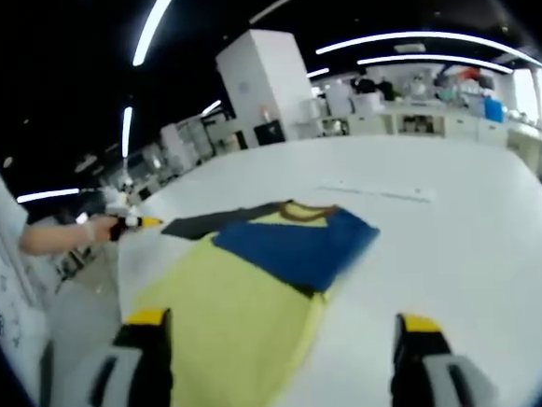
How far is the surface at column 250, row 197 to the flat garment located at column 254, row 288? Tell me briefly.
14.7 inches
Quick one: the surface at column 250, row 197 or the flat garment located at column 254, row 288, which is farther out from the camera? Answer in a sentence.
My answer is the surface at column 250, row 197.
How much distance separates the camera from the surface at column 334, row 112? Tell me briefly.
87.3 inches.
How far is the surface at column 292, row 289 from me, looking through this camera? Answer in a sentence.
It's 9.6 inches away.
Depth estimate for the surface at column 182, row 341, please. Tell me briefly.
Somewhere near 8.4 inches.
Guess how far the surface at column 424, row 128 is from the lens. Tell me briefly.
128.0 inches, roughly.
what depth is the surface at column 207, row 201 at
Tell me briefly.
Roughly 29.1 inches.
